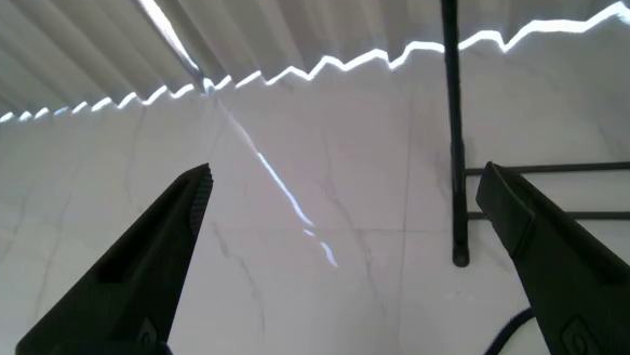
Operator: For this image, determine the depth of the point at (292, 227). Answer in a sentence.
Robot: That's 108 centimetres.
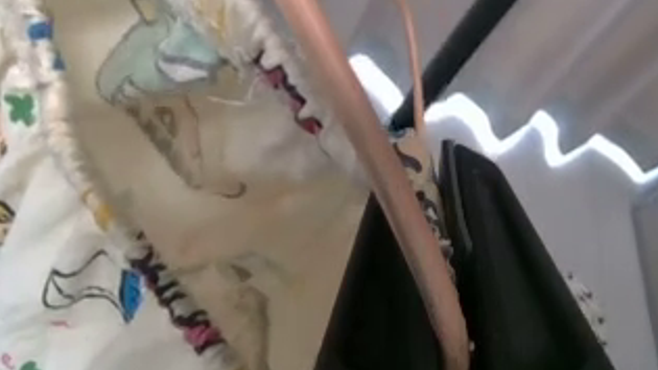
Operator: For this image, determine the depth of the point at (527, 88). Answer in a sentence.
Robot: That's 151 centimetres.
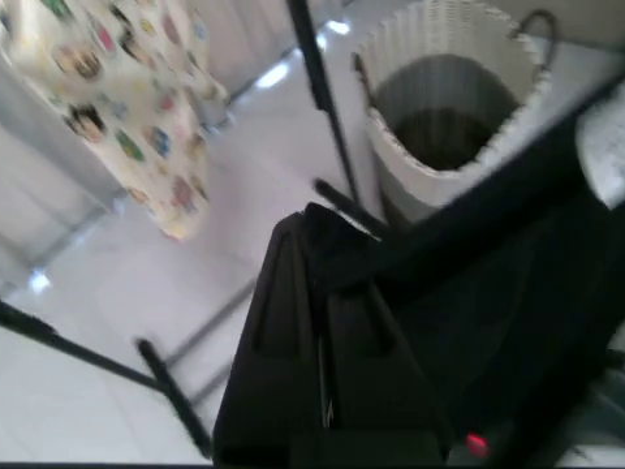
Operator: For this image, determine the depth of the point at (106, 123). Answer in a sentence.
Robot: That's 50 centimetres.
